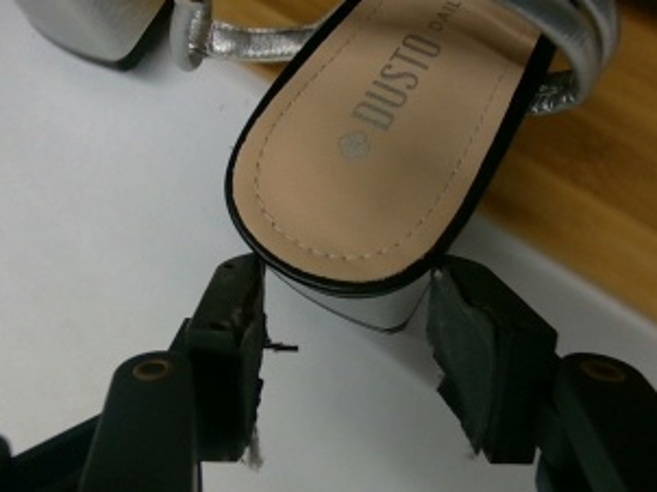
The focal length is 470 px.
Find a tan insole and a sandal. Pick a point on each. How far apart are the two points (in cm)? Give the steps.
Tan insole: at (368, 140), depth ≈ 9.7 cm
Sandal: at (407, 90), depth ≈ 10.0 cm
Difference across the image ≈ 1.5 cm
Depth difference = 10.0 - 9.7 = 0.3 cm
Straight-line distance = √(difference across the image² + depth difference²) = √(1.5² + 0.3²) = 1.5 cm
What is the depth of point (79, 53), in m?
0.168
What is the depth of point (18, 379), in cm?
17.4
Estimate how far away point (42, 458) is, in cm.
6.1
